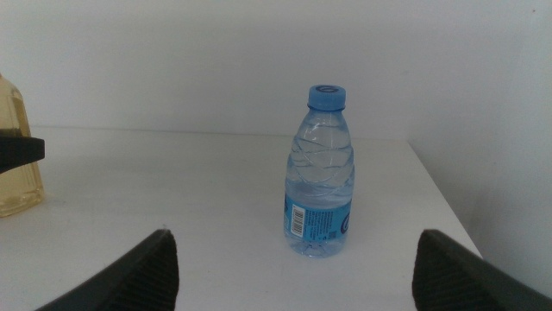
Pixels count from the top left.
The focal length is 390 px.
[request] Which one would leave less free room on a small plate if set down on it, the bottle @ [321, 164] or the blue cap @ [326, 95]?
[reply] the bottle
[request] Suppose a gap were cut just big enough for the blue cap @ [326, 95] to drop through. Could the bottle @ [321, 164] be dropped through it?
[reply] no
